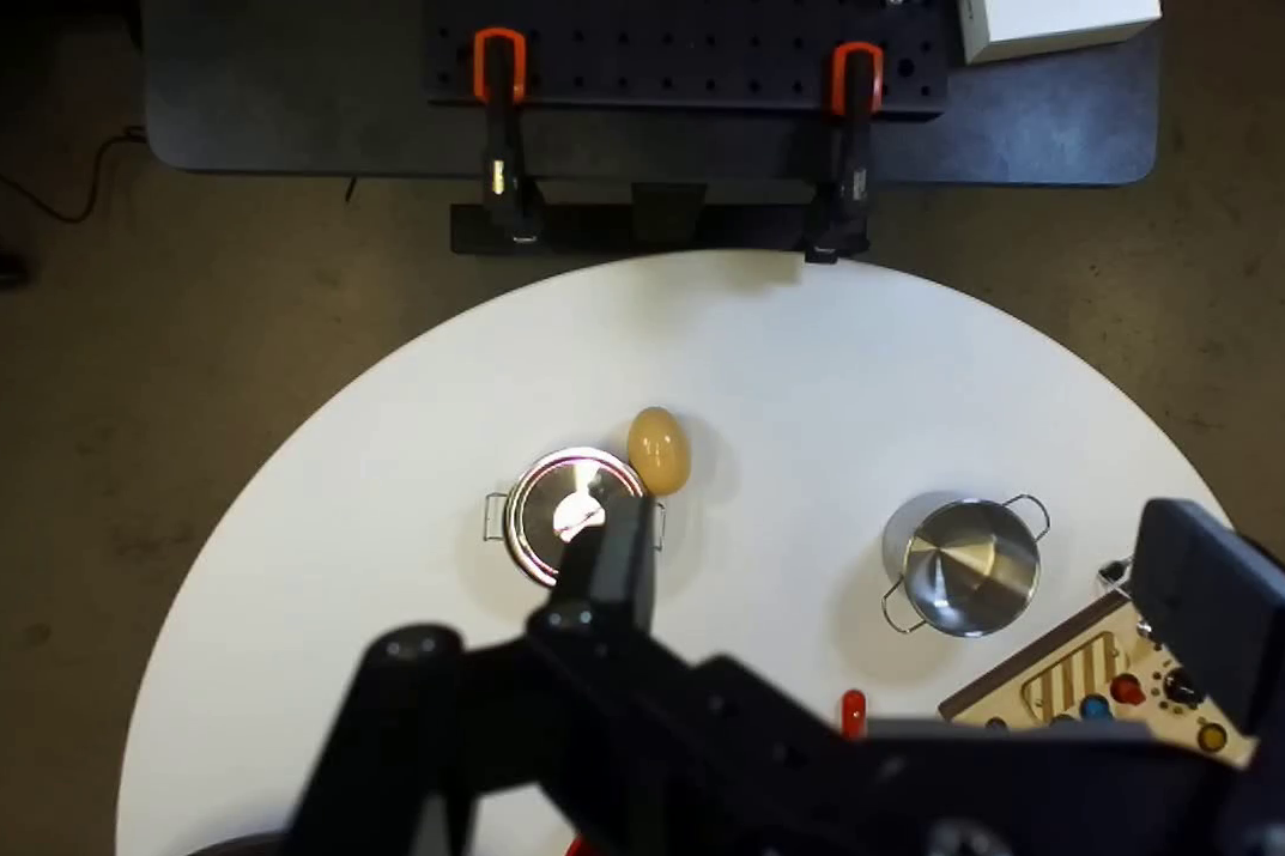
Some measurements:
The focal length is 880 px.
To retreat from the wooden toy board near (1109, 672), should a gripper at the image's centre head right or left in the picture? left
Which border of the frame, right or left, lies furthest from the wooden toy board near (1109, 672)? left
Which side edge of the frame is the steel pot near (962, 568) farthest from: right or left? left
